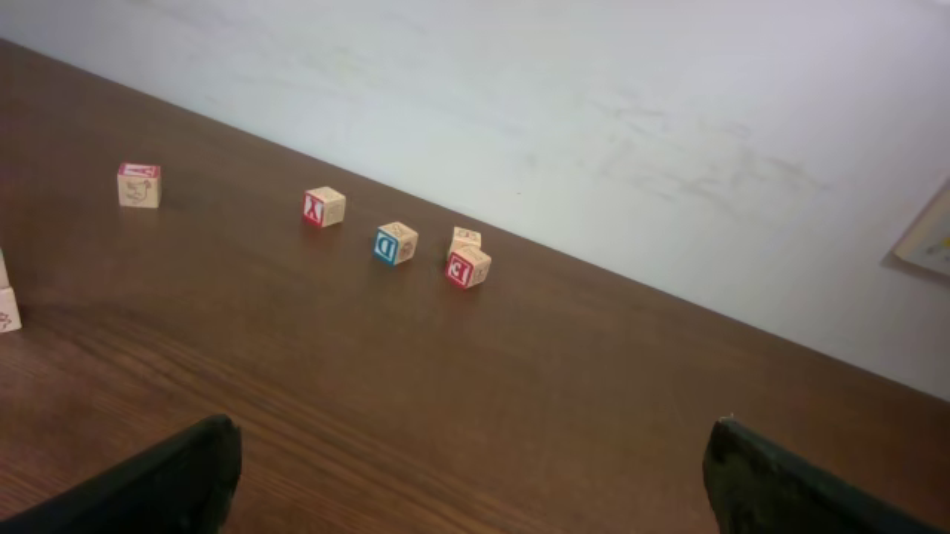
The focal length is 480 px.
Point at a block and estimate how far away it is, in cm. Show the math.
Location: (397, 238)
Edge pixels: (375, 235), (412, 250)
Span in the image = √((412 − 375)² + (250 − 235)²) = 40 px
Physical span ≈ 4.0 cm
Depth = focal length × physical span / span in the image = 480 × 4.0 / 40 = 48.0 cm
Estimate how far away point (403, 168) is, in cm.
64.5
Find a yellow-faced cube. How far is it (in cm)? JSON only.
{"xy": [466, 238], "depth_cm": 51.2}
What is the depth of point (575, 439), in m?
0.35
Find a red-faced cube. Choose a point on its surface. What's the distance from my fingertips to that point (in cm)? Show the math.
Where the fingertips would meet: at (469, 442), depth ≈ 9.5 cm
Red-faced cube: at (324, 202), depth ≈ 49.2 cm
Ahead = object depth − fingertip depth = 49.2 − 9.5 = 39.7 cm
Right of the fingertips ≈ -14.9 cm
Down from the fingertips ≈ -9.9 cm
Straight-line distance = √(ahead² + right² + down²) = √(39.7² + (-14.9)² + (-9.9)²) = 43.5 cm
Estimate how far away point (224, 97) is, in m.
0.67
